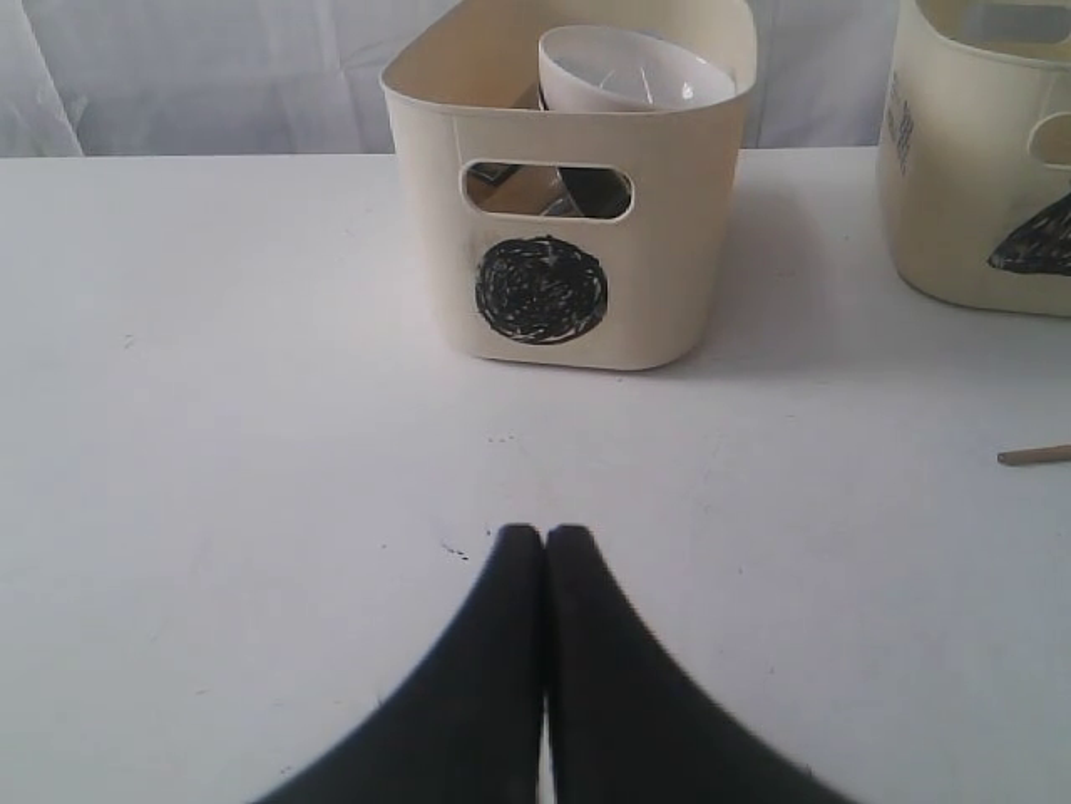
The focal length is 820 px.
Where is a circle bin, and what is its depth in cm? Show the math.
Position in the image: (532, 288)
Endpoints: (404, 185), (732, 185)
Span in pixels = 732 - 404 = 328 px
Physical span: about 15.6 cm
Distance from the camera = focal length * physical span / span in pixels = 820 * 15.6 / 328 = 39.0 cm
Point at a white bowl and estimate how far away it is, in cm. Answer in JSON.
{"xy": [596, 67], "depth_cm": 48.0}
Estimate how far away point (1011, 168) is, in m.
0.42
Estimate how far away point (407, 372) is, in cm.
44.4
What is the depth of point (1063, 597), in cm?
31.4
